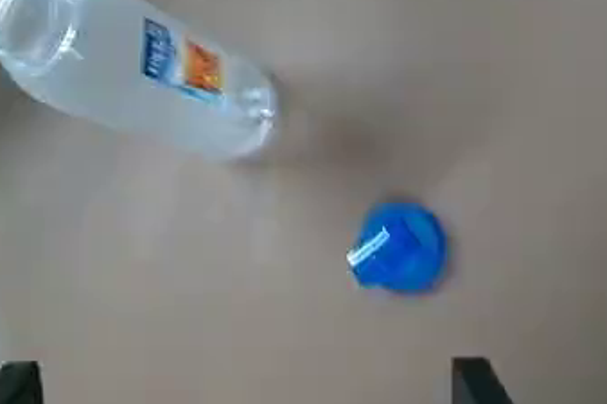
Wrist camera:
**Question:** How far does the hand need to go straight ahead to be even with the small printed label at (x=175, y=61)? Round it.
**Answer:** 33 cm

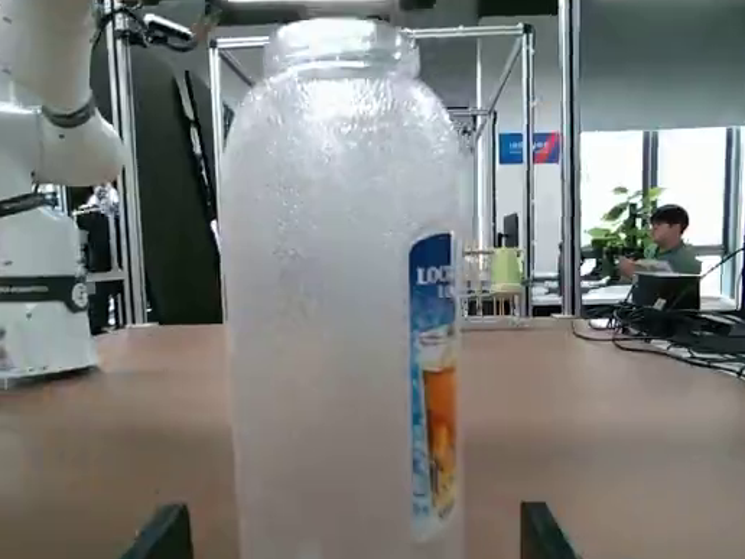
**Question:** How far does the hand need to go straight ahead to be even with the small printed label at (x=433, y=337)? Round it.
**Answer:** 3 cm

